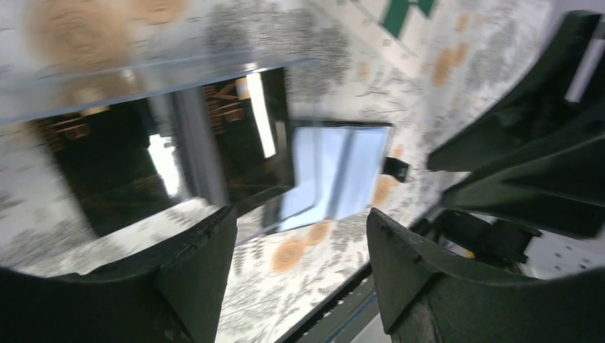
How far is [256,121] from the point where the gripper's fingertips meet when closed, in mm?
59

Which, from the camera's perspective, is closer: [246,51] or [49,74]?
[49,74]

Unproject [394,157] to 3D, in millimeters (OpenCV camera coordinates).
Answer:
(111, -21, 378)

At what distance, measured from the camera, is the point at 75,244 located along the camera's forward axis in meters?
0.174

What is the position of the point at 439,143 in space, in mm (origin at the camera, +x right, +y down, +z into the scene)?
(200, -46, 451)

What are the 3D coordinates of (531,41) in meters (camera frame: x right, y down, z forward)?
(0.416, -0.244, 0.554)

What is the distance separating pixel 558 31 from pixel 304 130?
0.583 feet

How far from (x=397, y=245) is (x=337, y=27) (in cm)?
20.1

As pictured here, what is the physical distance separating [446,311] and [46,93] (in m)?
0.182

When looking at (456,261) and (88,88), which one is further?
(88,88)

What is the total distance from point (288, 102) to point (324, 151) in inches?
4.28

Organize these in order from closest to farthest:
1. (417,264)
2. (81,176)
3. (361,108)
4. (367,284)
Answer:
(417,264), (81,176), (361,108), (367,284)

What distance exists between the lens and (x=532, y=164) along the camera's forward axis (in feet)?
0.522

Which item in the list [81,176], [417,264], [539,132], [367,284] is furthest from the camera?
[367,284]

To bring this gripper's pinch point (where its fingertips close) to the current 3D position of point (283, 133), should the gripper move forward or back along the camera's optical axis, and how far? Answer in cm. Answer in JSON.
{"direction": "forward", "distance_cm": 3.9}

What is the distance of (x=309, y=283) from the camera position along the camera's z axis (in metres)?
0.354

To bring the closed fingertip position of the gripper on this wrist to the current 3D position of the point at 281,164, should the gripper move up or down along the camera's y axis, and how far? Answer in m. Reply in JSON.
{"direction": "up", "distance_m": 0.025}

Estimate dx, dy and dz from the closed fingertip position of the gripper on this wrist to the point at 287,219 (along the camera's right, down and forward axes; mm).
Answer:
(-13, 23, 139)

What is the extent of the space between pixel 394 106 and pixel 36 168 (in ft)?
1.005

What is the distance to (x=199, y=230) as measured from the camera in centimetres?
10.8

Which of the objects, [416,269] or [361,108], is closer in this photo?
[416,269]

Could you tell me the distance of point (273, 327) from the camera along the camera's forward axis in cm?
33.9

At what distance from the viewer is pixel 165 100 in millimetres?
173

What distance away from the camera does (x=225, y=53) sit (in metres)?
0.192

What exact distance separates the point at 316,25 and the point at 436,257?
20.0 centimetres

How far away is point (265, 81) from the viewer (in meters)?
0.167

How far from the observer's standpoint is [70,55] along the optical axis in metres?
0.143
